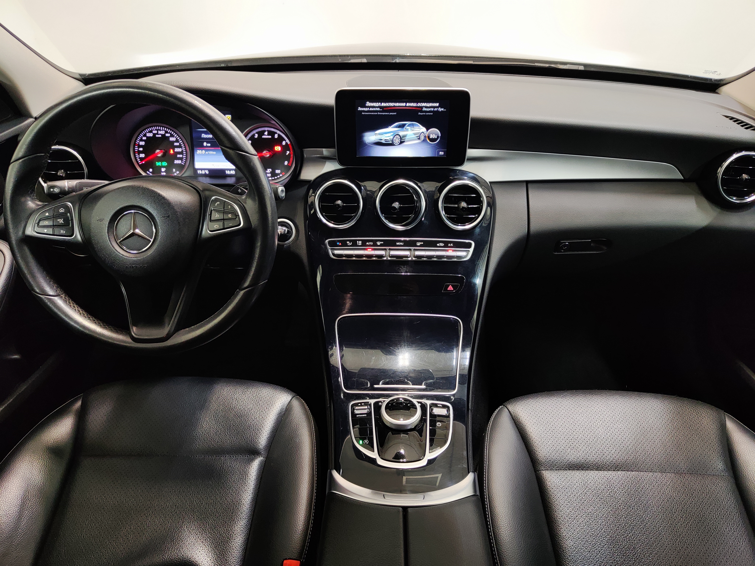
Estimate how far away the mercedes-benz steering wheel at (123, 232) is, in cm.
73.7
